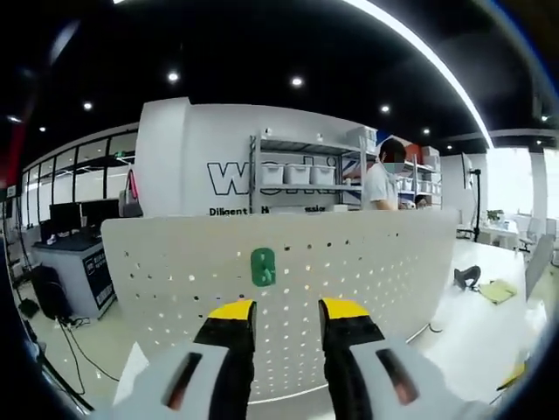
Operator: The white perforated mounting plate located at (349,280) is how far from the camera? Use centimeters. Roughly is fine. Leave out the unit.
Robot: 23
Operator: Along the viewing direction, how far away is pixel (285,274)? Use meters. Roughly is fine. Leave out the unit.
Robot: 0.20
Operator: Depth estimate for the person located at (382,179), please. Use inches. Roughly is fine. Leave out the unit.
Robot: 51
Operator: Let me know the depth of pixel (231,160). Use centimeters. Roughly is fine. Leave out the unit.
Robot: 247
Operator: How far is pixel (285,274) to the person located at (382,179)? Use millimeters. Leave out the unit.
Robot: 1383
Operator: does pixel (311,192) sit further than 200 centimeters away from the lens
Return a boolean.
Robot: true
